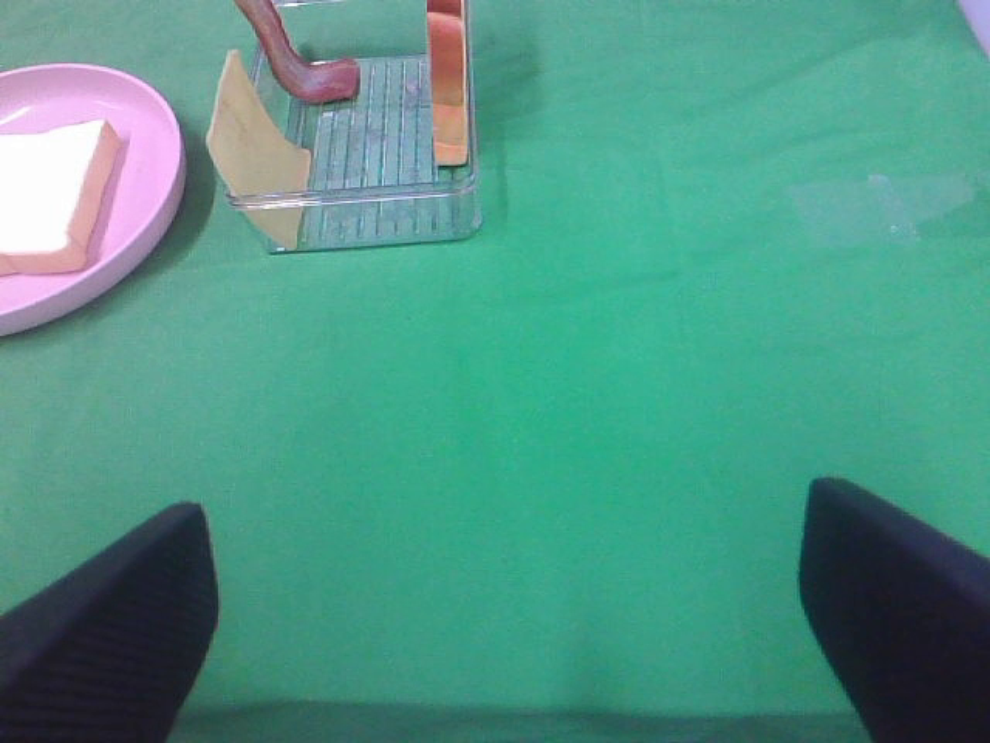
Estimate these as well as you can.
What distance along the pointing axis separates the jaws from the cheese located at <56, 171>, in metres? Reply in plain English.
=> The cheese located at <56, 171> lies ahead of the gripper tips, along the gripper axis, by 0.358 metres.
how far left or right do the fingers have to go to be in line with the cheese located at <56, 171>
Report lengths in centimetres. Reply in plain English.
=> The lateral offset of the cheese located at <56, 171> from the gripper fingertips is 24.4 centimetres left.
